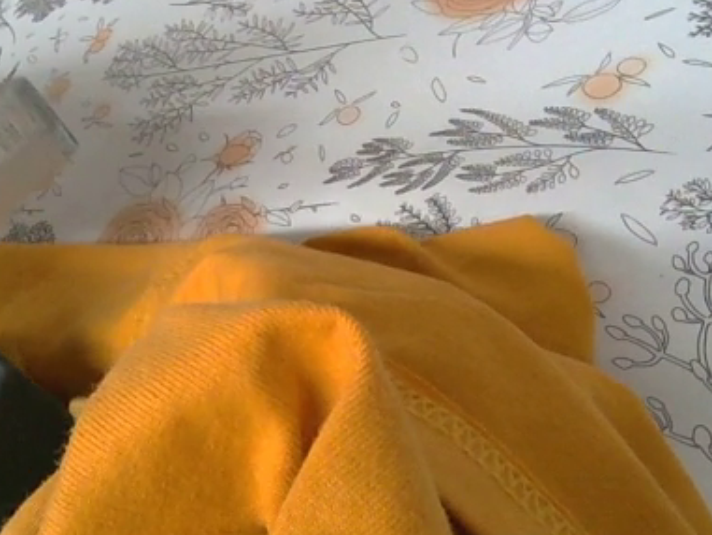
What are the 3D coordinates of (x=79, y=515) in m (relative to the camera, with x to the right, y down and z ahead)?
(-0.031, 0.028, 0.079)

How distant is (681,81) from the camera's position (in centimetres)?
24.1

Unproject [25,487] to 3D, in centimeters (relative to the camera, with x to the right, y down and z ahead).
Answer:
(-8.2, 5.5, 17.1)

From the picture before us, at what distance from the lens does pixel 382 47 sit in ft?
0.97

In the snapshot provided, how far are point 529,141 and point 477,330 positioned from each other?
0.405 ft

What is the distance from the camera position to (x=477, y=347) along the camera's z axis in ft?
0.46

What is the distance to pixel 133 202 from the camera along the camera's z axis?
0.988 feet

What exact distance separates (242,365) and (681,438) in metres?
0.14

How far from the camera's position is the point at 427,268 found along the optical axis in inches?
8.54

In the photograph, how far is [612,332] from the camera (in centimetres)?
20.8

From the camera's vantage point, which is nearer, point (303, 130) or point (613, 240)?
point (613, 240)

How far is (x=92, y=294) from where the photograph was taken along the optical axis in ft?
0.79

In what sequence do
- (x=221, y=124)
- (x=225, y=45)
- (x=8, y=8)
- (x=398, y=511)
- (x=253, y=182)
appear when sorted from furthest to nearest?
(x=8, y=8), (x=225, y=45), (x=221, y=124), (x=253, y=182), (x=398, y=511)

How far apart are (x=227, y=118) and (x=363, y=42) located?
64 millimetres

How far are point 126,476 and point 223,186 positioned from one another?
0.711 ft

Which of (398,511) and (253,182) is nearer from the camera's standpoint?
(398,511)

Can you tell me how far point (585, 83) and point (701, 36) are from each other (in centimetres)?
3.7

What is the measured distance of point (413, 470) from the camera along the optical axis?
7.7 centimetres

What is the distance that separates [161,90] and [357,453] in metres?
0.29

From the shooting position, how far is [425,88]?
0.907 ft

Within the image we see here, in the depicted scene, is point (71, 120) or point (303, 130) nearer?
point (303, 130)

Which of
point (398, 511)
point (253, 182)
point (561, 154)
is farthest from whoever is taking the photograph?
point (253, 182)

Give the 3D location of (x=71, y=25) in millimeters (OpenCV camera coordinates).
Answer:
(-156, -134, 391)
